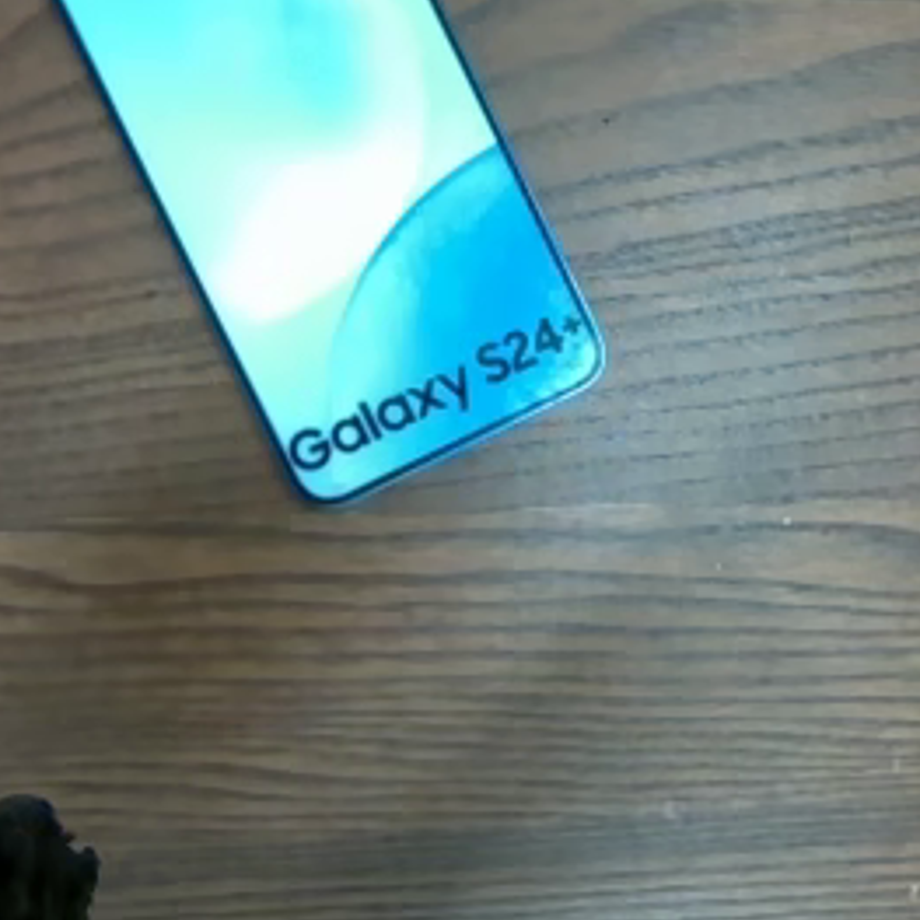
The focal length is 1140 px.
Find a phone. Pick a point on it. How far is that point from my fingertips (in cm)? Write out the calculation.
Where the fingertips would meet: at (618, 862), depth ≈ 9.5 cm
Phone: at (295, 162), depth ≈ 24.7 cm
Forward = object depth - fingertip depth = 24.7 - 9.5 = 15.2 cm
Right of the fingertips ≈ -7.2 cm
Down from the fingertips ≈ -9.8 cm
Straight-line distance = √(forward² + right² + down²) = √(15.2² + (-7.2)² + (-9.8)²) = 19.5 cm
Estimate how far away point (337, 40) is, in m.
0.247
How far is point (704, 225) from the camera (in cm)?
26.8
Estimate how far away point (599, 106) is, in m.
0.265
